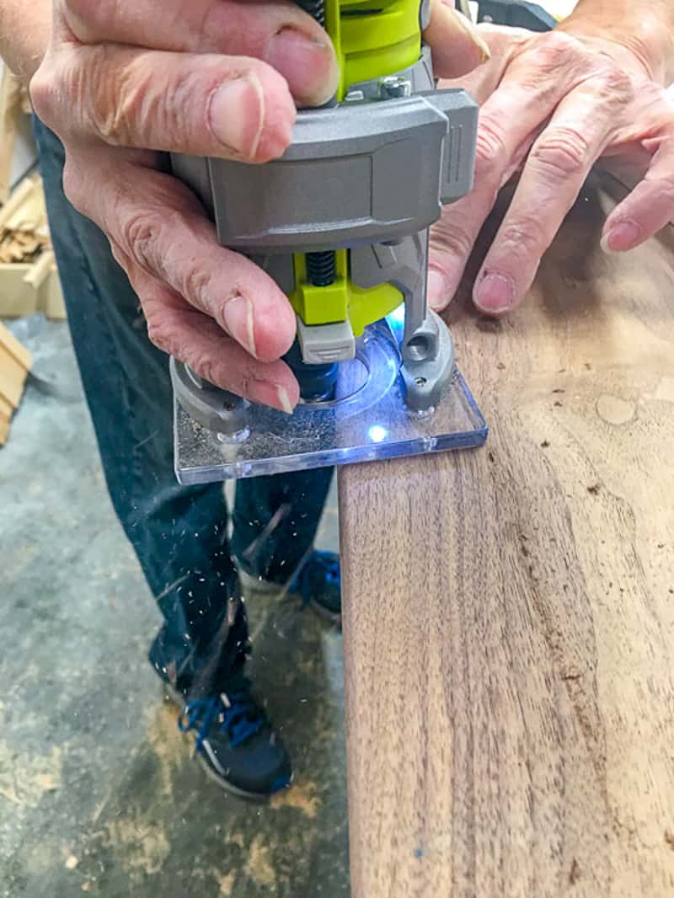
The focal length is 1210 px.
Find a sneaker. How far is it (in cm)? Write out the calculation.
Position in the image: (236, 742)
Endpoints: (167, 683), (278, 791)
Size in the image = √((278 - 167)² + (791 - 683)²) = 155 px
Real size ≈ 22.0 cm
Distance from the camera = focal length · real size / size in the image = 1210 · 22.0 / 155 = 171.7 cm
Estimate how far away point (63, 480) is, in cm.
219.3
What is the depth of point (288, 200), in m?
0.961
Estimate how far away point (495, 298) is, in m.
1.191
